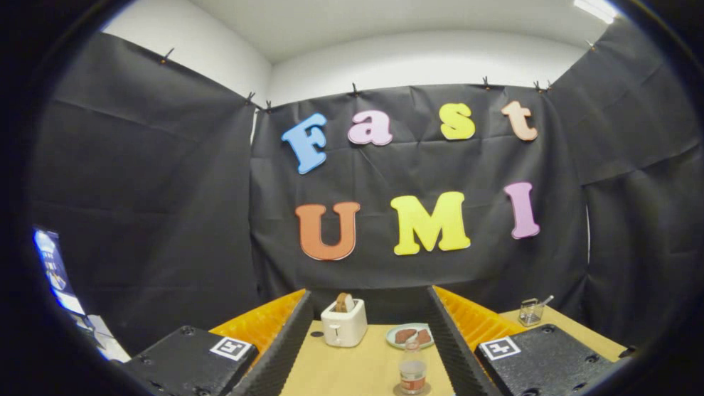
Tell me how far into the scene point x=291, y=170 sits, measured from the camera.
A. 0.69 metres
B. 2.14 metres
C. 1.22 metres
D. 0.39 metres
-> C.
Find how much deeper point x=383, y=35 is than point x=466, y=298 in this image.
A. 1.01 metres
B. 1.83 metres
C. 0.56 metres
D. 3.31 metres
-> A.
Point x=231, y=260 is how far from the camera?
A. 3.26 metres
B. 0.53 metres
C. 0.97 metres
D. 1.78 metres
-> C.
